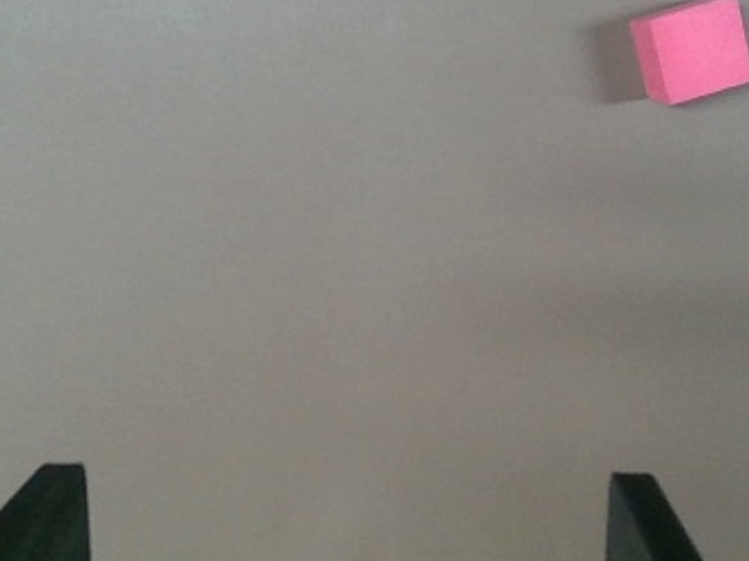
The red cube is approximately 7.2cm in width.
